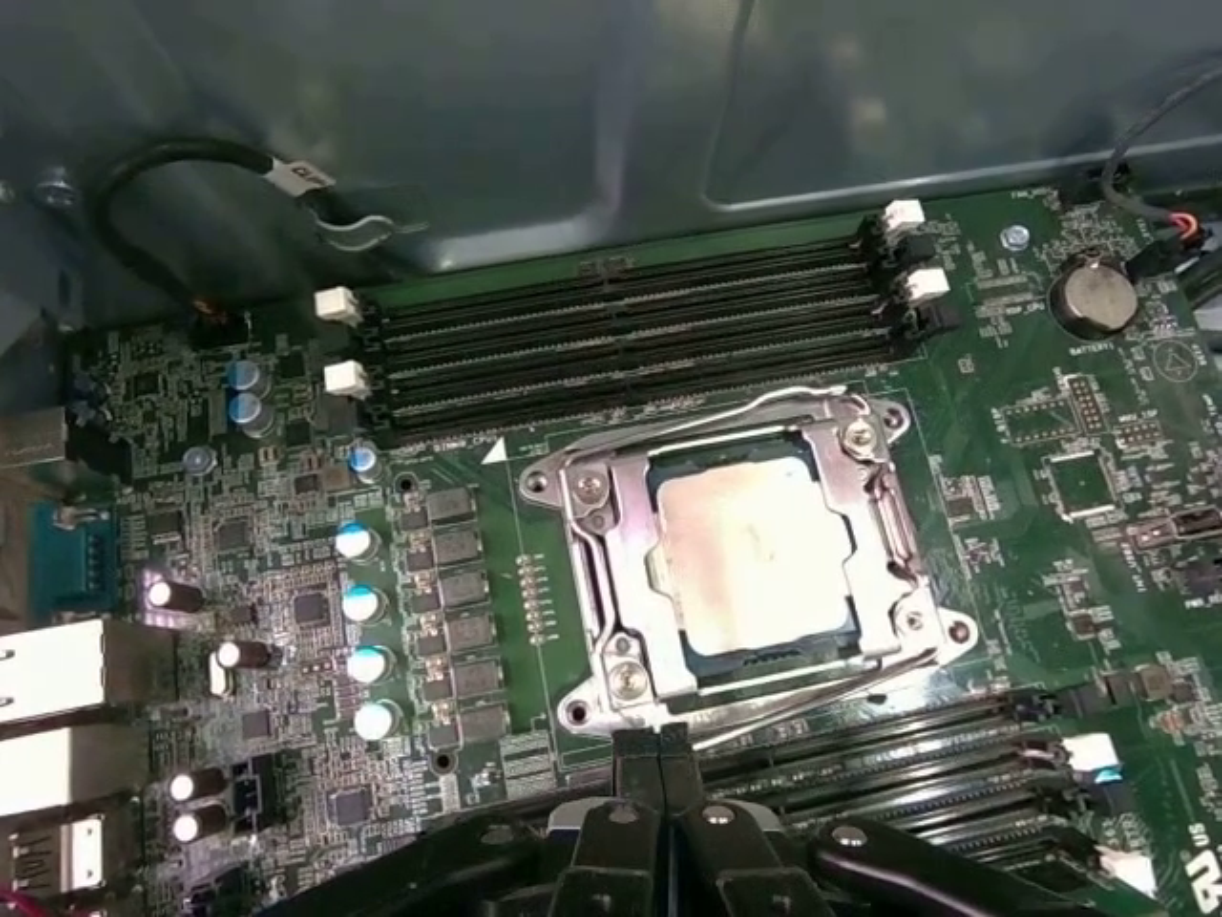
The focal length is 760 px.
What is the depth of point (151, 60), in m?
0.130
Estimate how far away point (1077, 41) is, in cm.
17.0
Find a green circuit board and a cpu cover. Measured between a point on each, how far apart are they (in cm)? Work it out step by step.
Green circuit board: at (285, 631), depth ≈ 17.8 cm
Cpu cover: at (608, 574), depth ≈ 18.0 cm
Difference across the image ≈ 7.7 cm
Depth difference = 18.0 - 17.8 = 0.2 cm
Total distance = √(difference across the image² + depth difference²) = √(7.7² + 0.2²) = 7.7 cm
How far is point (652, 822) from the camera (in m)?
0.108
